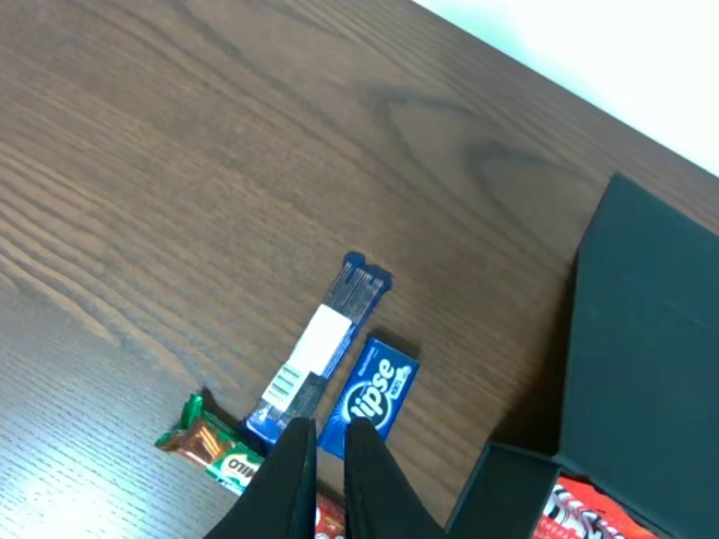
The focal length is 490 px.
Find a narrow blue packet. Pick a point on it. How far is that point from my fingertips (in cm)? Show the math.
Where the fingertips would meet: at (323, 442), depth: about 9.5 cm
Narrow blue packet: at (385, 369), depth: about 31.6 cm
Ahead = object depth - fingertip depth = 31.6 - 9.5 = 22.1 cm
Right of the fingertips: about 3.8 cm
Down from the fingertips: about 3.0 cm
Distance = sqrt(ahead^2 + right^2 + down^2) = sqrt(22.1^2 + 3.8^2 + 3.0^2) = 22.6 cm
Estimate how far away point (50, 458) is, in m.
0.300
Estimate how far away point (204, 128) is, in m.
0.357
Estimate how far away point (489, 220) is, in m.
0.373
